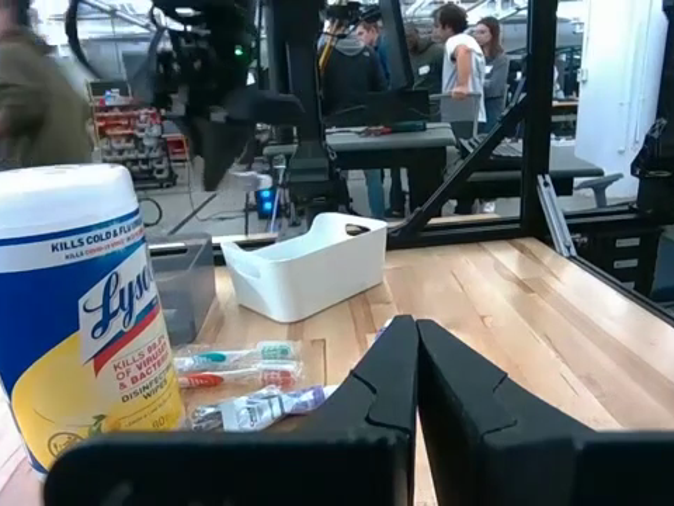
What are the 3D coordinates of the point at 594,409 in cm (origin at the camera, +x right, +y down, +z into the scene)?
(21.1, 12.9, 35.4)

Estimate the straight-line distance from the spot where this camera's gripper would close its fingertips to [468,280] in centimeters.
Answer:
52.3

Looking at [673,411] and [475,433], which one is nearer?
[475,433]

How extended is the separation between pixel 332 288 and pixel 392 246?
0.223 m

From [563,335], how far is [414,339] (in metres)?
0.438

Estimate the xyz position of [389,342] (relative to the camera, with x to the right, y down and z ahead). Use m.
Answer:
(0.011, 0.018, 0.090)

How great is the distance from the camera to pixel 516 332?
0.473 m

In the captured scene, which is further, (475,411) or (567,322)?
(567,322)

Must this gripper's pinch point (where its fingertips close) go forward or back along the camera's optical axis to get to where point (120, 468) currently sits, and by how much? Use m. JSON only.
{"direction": "back", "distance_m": 0.071}

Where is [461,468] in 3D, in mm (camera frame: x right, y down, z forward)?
(19, 33, 68)

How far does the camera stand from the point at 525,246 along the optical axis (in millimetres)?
706

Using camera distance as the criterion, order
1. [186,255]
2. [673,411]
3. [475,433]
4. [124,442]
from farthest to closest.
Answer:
1. [186,255]
2. [673,411]
3. [475,433]
4. [124,442]

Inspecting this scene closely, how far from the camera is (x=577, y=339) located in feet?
1.478

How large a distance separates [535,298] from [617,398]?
0.624ft

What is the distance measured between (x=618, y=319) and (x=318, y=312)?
34.5 centimetres

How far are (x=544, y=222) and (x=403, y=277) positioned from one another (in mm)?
304

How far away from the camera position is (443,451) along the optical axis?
0.079 m

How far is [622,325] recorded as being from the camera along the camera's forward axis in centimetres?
46.7

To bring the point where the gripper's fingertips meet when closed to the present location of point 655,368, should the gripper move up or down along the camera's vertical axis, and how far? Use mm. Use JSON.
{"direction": "down", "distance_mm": 87}

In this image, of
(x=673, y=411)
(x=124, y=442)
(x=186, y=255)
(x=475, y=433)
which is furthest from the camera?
(x=186, y=255)

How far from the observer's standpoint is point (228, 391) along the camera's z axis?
1.358 feet

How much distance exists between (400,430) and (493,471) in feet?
0.041

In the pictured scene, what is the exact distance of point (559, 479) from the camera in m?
0.039

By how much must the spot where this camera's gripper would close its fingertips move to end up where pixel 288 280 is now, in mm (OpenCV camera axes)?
(-72, 11, 408)

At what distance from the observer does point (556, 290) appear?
0.554 m

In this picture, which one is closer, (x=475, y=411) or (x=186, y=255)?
(x=475, y=411)

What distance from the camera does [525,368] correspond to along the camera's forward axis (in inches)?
16.33
